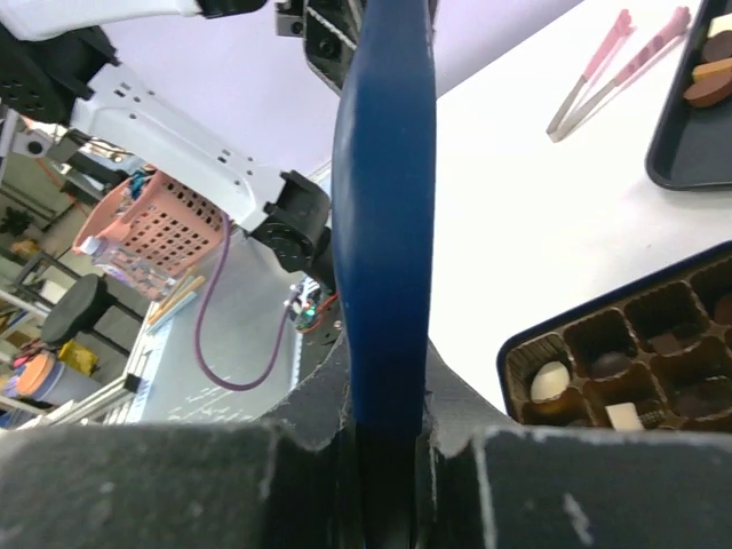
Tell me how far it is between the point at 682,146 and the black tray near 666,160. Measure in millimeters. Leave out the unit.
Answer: 25
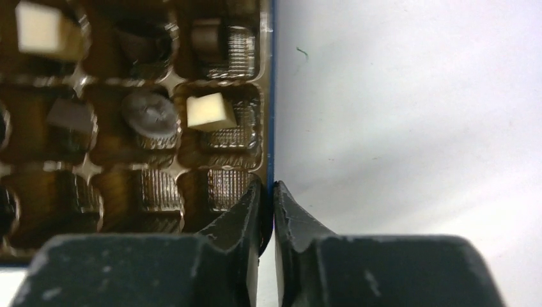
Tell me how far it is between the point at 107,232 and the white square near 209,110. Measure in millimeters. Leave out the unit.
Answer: 91
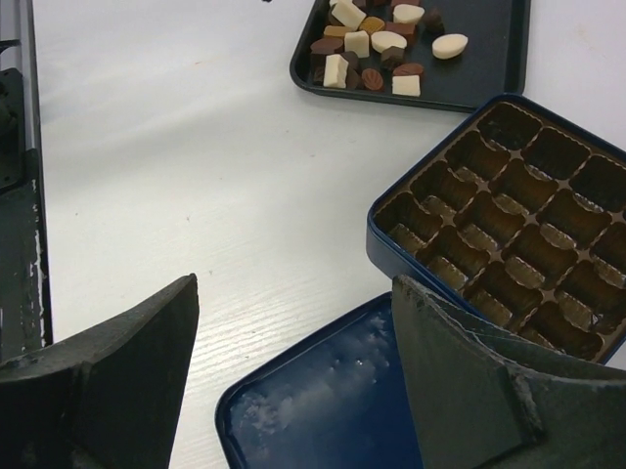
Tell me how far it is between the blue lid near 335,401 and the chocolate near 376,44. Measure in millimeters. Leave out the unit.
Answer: 373
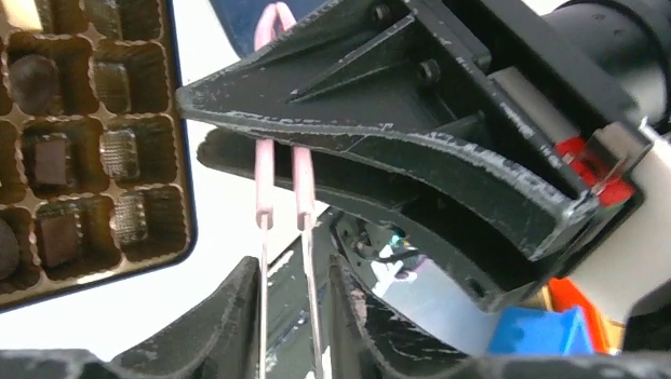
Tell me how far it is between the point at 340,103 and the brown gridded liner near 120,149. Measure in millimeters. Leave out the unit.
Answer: 211
